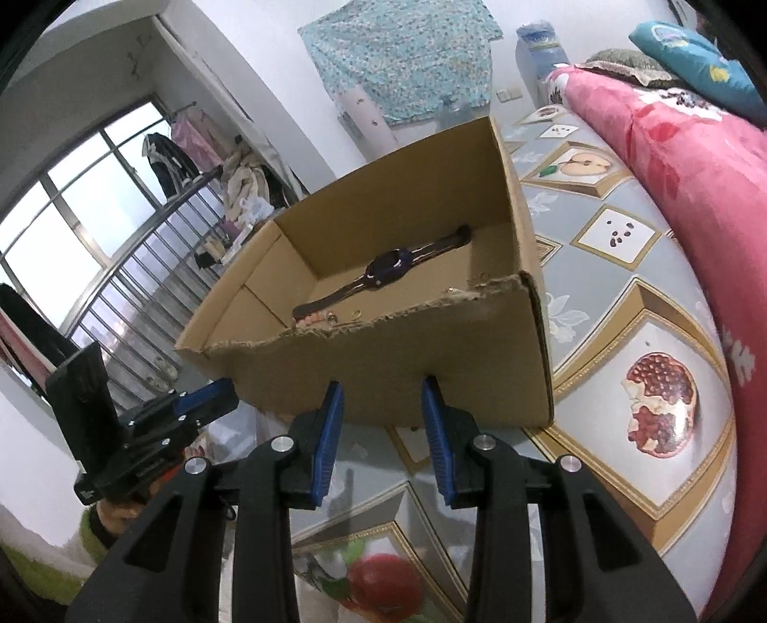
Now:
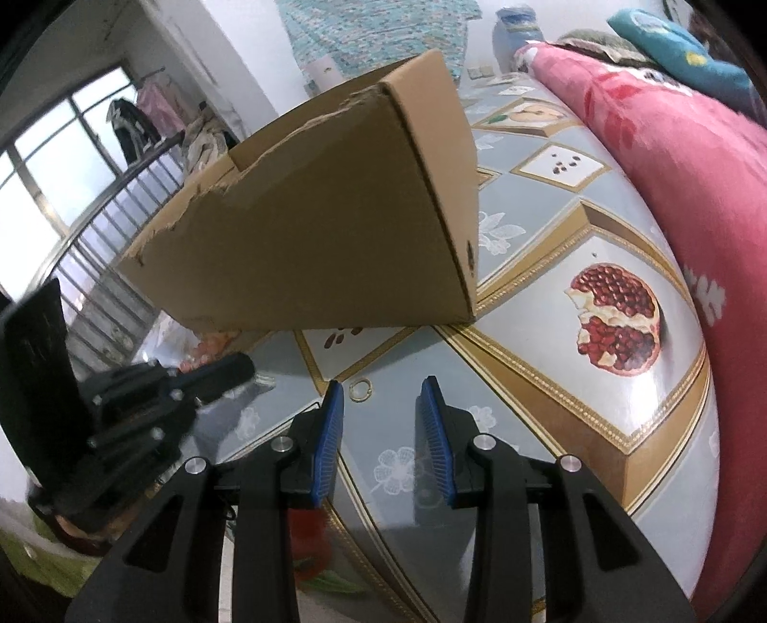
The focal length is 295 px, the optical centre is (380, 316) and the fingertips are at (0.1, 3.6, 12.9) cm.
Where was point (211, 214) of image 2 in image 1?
[306, 348]
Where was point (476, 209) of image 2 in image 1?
[545, 293]
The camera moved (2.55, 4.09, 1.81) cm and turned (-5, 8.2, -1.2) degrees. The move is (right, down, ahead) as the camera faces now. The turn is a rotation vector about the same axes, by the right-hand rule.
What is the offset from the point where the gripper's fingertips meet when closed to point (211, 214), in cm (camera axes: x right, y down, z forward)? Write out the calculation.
Match in image 1: (306, 348)
Lens distortion: too large to triangulate
Depth by eye: about 11.2 cm
Right of the camera: about -7.7 cm
Down from the camera: about -4.6 cm
From the fingertips = (right, down, depth) - fingertips = (-7.7, -4.6, 11.2) - (0.1, 3.6, 12.9) = (-7.8, -8.2, -1.7) cm
If I closed now, would that point be between the fingertips? no
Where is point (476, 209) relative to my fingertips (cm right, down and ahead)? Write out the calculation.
Match in image 1: (545, 293)
Lens distortion: too large to triangulate
Depth by eye: about 17.8 cm
Right of the camera: about 6.3 cm
Down from the camera: about -7.1 cm
From the fingertips = (right, down, depth) - fingertips = (6.3, -7.1, 17.8) - (0.1, 3.6, 12.9) = (6.2, -10.7, 4.9) cm
If I closed now, would that point be between the fingertips? no
